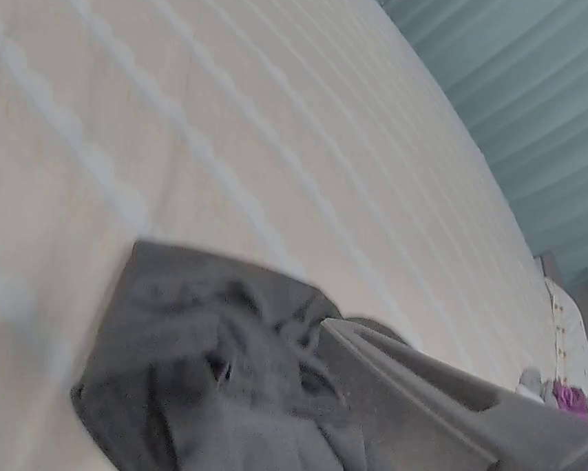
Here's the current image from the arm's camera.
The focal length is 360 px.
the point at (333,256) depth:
0.31 m
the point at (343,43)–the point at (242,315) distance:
0.52 m
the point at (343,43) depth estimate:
0.55 m
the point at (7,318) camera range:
0.12 m
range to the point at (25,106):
0.14 m
